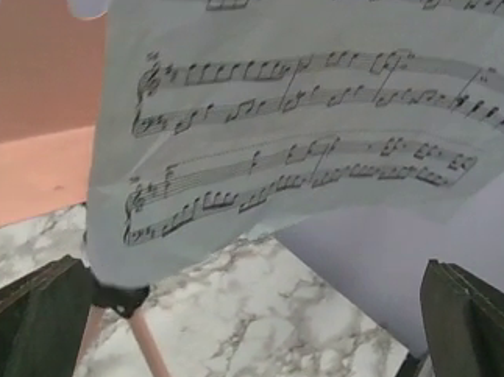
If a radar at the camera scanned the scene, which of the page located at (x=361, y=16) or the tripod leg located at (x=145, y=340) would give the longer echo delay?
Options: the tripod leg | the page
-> the tripod leg
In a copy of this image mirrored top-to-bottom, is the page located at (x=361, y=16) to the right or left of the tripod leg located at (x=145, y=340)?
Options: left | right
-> right
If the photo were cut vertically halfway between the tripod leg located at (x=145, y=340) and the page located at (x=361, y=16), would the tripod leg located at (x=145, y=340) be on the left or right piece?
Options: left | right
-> left
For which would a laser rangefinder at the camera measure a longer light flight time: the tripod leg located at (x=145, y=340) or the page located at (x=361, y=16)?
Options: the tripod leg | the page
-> the tripod leg
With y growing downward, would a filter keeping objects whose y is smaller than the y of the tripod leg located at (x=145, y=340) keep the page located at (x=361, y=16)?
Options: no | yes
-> yes
